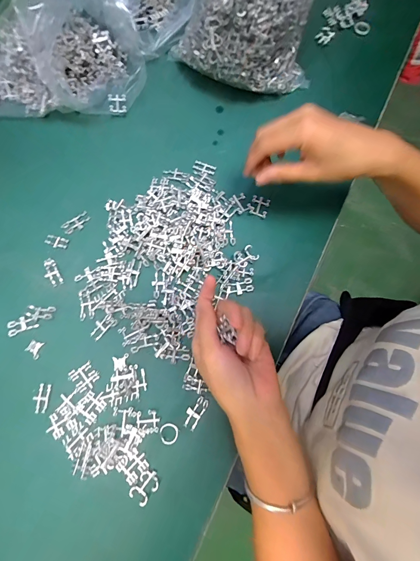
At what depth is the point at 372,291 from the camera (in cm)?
112.6

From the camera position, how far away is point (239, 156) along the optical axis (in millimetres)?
405

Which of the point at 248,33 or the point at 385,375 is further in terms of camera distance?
the point at 248,33

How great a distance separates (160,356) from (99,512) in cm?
18.4

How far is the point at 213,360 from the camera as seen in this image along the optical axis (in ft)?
0.841

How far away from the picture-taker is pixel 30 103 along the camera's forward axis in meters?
0.415

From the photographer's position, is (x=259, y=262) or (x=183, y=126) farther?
(x=183, y=126)

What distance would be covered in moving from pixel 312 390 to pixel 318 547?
158mm

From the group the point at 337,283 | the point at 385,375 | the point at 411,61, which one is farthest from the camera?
the point at 411,61

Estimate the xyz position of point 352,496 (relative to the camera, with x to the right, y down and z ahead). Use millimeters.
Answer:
(103, 156, 218)

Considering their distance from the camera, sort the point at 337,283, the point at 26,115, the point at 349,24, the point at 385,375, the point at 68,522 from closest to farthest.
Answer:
the point at 385,375 → the point at 68,522 → the point at 26,115 → the point at 349,24 → the point at 337,283

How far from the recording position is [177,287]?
0.358 meters

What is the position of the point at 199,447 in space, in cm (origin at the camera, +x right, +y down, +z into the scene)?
(-1.2, 17.8, 32.1)

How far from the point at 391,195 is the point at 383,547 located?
0.314 meters

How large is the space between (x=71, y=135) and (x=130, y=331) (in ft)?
0.925

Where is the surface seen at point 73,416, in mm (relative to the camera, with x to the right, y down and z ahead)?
(-146, 145, 322)

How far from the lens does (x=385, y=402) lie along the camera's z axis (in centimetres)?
23.7

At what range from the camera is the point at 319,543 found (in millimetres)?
259

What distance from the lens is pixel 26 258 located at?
365mm

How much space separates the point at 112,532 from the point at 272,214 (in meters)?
0.407

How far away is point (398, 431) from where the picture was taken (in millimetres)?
215

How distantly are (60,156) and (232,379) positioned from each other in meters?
0.362

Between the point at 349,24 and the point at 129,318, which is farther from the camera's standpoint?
the point at 349,24
